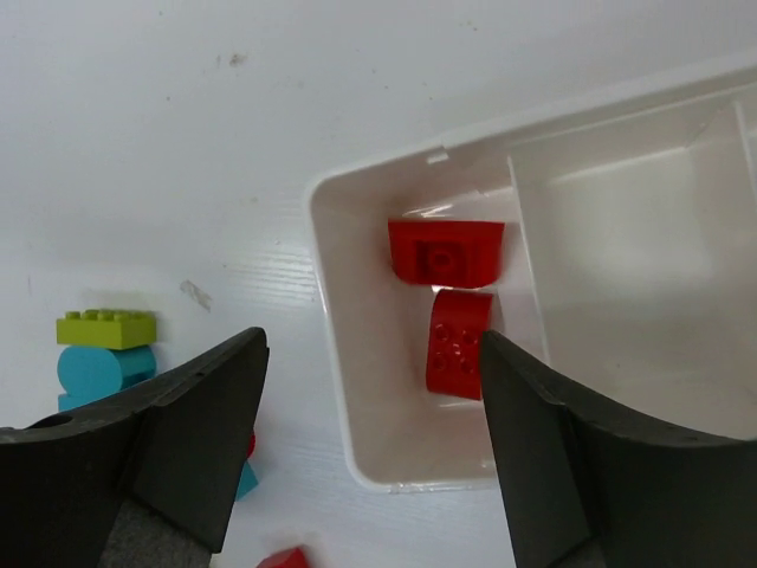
The green brick within 20 inches of the fingers' ends? yes
